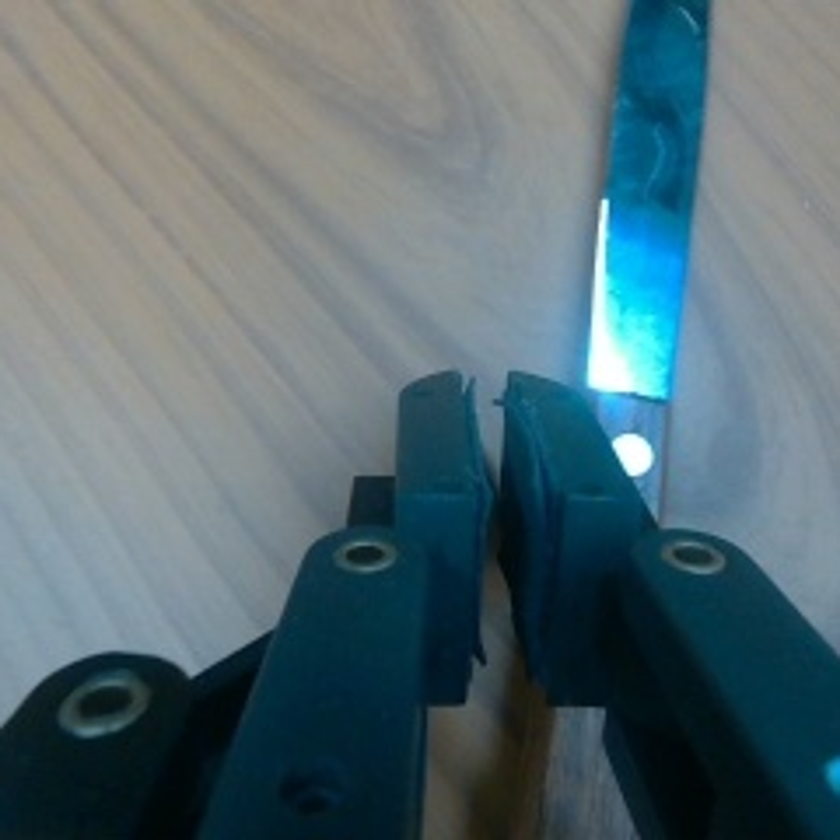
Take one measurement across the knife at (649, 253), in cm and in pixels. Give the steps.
Physical span ≈ 1.4 cm
Endpoints: (595, 248), (686, 257)
Apparent span = √((686 - 595)² + (257 - 248)²) = 91 px
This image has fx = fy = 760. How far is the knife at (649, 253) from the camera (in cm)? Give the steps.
Depth = focal length × physical span / apparent span = 760 × 1.4 / 91 = 11.7 cm
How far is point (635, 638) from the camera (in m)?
0.069
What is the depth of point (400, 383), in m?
0.115
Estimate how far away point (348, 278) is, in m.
0.119
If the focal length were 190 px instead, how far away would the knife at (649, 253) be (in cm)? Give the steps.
Depth = focal length × physical span / apparent span = 190 × 1.4 / 91 = 2.9 cm
